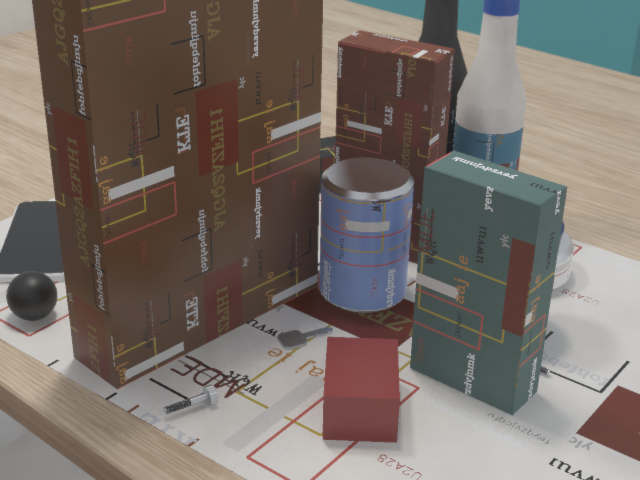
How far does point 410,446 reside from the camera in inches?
27.93

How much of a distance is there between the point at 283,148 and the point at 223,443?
0.753ft

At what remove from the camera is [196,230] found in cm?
75.9

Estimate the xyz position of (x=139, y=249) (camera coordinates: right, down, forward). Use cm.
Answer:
(-12.6, 0.7, 72.5)

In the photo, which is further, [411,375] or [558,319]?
[558,319]

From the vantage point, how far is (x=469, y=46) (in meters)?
1.467

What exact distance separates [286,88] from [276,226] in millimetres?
113

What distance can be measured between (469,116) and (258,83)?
0.745 ft

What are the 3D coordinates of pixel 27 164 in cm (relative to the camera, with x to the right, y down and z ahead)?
(-30.9, -8.0, 109.7)

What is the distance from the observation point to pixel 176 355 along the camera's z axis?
79.1cm

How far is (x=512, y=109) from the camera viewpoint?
0.888m

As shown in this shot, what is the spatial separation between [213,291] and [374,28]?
832mm

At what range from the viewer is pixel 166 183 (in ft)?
2.365

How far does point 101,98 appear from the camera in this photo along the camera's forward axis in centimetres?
65.5

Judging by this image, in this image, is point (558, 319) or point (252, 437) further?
point (558, 319)

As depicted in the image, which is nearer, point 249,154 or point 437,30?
point 249,154

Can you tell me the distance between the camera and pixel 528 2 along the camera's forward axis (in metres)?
2.087
